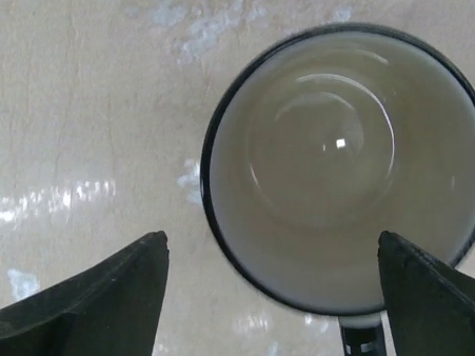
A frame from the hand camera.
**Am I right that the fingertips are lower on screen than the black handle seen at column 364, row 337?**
No

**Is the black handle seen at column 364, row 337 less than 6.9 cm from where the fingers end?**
Yes

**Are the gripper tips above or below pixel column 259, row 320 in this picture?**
Above

